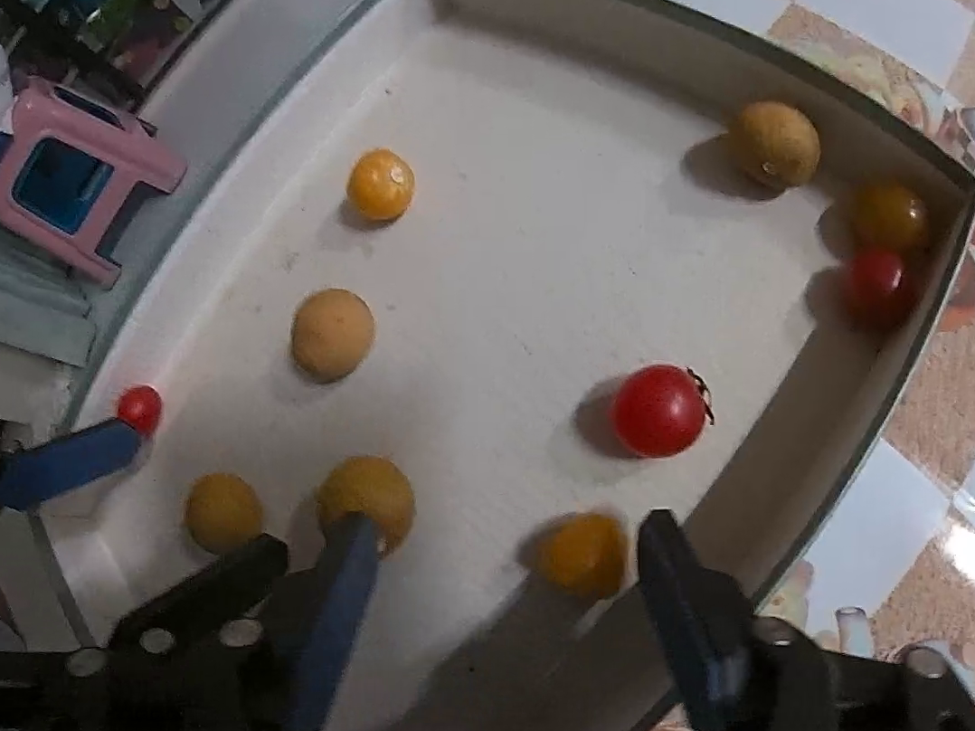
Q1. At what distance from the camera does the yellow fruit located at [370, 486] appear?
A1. 13.6 cm.

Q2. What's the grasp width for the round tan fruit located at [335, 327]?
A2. 2.4 cm.

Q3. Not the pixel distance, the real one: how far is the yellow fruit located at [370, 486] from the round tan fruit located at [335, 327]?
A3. 4.6 cm.

